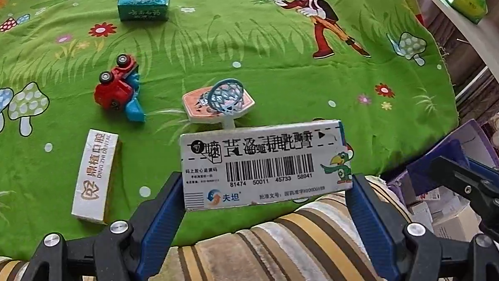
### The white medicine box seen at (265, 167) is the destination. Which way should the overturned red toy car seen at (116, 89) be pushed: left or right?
right

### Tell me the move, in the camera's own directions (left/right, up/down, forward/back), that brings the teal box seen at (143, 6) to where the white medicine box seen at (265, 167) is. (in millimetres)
157 millimeters right, then 153 millimeters down, then 183 millimeters back

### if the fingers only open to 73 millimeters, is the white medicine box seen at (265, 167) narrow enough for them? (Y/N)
Y

